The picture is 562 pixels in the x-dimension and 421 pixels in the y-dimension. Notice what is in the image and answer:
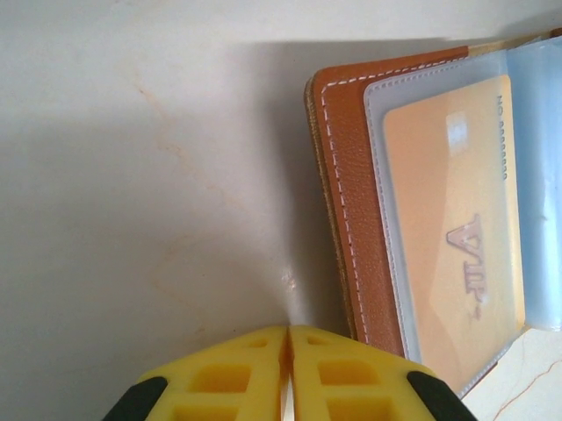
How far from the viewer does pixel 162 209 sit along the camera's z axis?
71mm

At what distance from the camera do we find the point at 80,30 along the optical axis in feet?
0.200

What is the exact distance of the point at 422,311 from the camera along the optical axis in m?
0.083

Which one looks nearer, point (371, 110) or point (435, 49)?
point (371, 110)

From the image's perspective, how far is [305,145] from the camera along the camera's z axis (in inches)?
3.21

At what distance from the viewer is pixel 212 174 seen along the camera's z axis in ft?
0.243

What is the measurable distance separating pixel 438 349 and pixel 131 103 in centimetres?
9.3

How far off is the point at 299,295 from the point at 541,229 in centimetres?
8.6

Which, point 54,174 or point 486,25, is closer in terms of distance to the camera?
point 54,174

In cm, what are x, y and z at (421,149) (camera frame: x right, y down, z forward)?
(3.2, -1.4, 7.8)

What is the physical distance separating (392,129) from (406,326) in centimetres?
4.5

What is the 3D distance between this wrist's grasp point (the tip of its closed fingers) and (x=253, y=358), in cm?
2.5

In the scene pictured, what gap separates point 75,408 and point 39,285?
0.027 metres

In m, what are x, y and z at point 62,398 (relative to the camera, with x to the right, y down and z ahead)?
(-0.044, 0.038, 0.069)

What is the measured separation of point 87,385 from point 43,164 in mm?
45

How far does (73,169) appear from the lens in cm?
6.4

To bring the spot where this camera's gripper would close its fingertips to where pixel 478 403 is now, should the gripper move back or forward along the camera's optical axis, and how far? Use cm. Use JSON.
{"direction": "forward", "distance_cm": 3.0}

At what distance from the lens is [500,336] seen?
0.107 metres

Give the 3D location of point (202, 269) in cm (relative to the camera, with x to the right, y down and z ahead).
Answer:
(-1.7, 1.3, 7.6)

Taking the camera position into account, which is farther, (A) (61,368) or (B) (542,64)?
(B) (542,64)

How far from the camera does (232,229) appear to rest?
0.078 metres

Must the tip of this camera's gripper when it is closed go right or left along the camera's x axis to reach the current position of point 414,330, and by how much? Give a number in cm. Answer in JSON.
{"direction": "right", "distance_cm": 3.1}

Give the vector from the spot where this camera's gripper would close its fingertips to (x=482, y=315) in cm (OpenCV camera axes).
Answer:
(5.7, -0.4, 0.6)

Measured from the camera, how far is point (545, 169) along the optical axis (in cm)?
10.7
